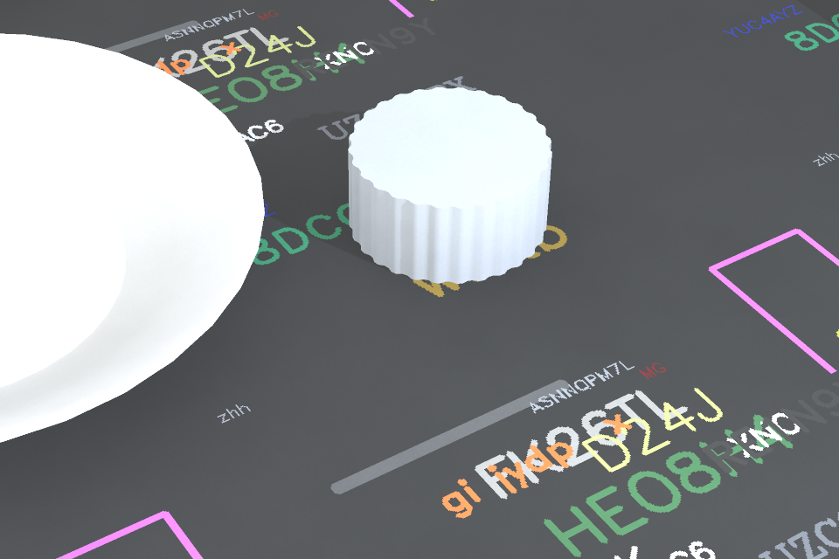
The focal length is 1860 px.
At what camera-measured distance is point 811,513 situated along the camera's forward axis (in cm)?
46.3

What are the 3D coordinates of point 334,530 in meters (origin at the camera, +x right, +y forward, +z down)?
(-0.021, 0.457, 0.062)

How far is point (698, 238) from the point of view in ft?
1.79

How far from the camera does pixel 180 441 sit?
0.48 meters

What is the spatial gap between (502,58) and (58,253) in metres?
0.17

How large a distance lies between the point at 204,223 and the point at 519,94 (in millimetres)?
129

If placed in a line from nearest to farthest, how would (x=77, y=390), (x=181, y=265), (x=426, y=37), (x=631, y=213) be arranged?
(x=77, y=390) → (x=181, y=265) → (x=631, y=213) → (x=426, y=37)

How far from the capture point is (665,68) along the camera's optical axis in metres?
0.61

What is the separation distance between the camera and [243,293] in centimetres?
52.3

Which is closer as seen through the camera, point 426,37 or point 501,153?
point 501,153

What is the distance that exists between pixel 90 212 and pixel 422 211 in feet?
0.33

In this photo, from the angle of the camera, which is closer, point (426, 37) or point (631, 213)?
point (631, 213)

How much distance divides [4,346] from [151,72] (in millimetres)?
108

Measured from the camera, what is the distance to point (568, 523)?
0.46m

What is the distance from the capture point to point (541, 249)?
0.54 m

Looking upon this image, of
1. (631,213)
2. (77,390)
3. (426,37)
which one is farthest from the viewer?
(426,37)

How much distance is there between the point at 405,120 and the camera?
0.54 m

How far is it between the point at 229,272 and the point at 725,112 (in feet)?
0.61

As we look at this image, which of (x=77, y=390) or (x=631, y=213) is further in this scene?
(x=631, y=213)

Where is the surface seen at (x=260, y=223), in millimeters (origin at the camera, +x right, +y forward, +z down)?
(-43, 509, -15)

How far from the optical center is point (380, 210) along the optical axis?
0.52 m

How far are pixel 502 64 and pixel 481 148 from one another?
89mm

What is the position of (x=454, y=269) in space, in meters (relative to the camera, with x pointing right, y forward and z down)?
(0.010, 0.525, -0.003)
